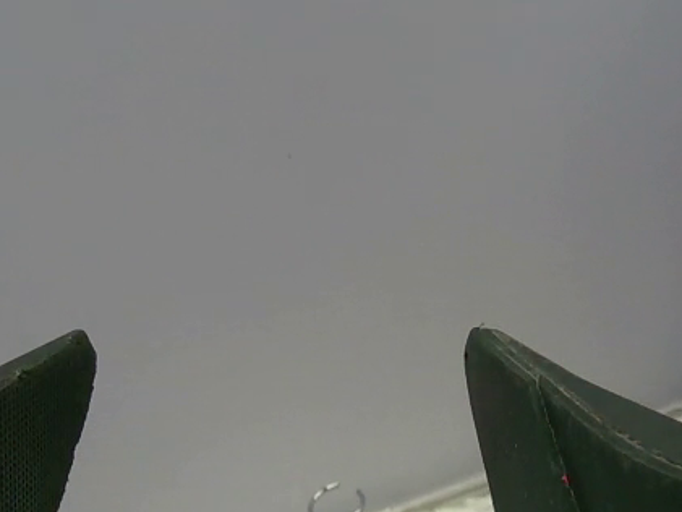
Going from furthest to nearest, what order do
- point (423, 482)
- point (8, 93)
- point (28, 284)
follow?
point (423, 482) → point (28, 284) → point (8, 93)

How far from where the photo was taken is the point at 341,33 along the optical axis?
702mm

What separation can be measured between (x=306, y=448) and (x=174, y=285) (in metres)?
0.28

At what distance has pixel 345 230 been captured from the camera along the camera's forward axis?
0.76 metres

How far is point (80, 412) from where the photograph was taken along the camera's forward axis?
0.444 feet

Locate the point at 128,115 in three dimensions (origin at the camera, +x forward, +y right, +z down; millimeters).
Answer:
(638, -217, -143)

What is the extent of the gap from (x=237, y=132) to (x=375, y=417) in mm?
407

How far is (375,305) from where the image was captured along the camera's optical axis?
79.4 cm

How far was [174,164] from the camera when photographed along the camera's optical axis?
665 mm

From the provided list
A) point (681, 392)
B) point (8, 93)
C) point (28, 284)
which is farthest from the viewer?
point (681, 392)

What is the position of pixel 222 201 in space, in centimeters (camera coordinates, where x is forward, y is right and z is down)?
(69.4, -13.0, -5.9)

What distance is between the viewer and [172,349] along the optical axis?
27.91 inches

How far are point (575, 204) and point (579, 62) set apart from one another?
0.609ft

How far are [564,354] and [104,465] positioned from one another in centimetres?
63.7

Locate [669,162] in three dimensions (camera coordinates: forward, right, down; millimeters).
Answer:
(921, 466, -132)

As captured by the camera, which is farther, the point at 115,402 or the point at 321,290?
the point at 321,290

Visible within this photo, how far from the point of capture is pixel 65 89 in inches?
24.05

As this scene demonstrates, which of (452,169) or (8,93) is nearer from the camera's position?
(8,93)

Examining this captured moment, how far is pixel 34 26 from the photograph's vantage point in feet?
1.94

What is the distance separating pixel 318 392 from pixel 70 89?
0.45 meters

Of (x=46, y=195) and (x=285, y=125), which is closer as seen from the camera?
(x=46, y=195)

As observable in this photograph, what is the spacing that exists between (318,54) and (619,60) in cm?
42.0

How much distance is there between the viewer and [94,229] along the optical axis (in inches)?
25.56
